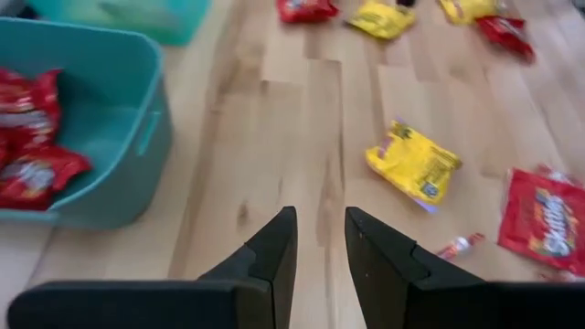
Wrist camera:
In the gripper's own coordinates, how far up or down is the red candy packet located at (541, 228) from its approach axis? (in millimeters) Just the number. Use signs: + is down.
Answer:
75
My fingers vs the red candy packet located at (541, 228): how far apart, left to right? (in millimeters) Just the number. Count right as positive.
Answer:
194
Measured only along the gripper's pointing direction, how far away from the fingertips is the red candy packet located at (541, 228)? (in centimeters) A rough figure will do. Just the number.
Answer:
11
